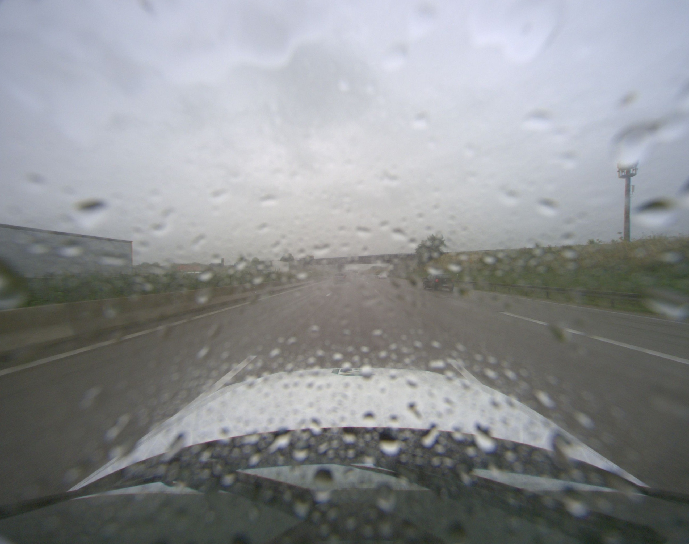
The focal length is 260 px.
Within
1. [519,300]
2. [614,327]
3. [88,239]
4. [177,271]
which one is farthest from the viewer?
[88,239]

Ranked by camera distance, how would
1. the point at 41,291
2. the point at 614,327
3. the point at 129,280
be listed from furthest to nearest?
the point at 129,280 → the point at 614,327 → the point at 41,291

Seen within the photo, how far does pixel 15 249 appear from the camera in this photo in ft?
46.3

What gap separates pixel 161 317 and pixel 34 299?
10.2 ft

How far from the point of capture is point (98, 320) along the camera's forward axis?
6.81 metres

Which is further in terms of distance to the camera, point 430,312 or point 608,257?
point 608,257

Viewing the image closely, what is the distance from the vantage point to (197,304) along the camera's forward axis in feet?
36.4

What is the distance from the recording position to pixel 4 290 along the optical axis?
5516 millimetres

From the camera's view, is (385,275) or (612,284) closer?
(612,284)

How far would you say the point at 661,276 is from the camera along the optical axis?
13.2 m

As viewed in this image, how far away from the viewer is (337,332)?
643 centimetres

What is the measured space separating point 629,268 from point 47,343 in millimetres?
25223

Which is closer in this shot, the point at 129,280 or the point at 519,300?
the point at 129,280

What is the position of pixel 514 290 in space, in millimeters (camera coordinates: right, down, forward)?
(14156, 1680, 22107)

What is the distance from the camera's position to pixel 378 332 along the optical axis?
253 inches

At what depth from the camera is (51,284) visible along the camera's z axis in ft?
21.0

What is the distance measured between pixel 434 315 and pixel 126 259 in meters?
24.4

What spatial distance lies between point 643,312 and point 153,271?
18.6m

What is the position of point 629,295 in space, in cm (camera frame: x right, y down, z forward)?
(1203, 107, 1109)

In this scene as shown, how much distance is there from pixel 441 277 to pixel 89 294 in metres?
19.1

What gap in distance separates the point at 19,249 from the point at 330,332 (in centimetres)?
1951

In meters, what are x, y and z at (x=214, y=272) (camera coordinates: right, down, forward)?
(-7.21, 0.10, 13.82)

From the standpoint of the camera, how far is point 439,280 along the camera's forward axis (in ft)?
64.8
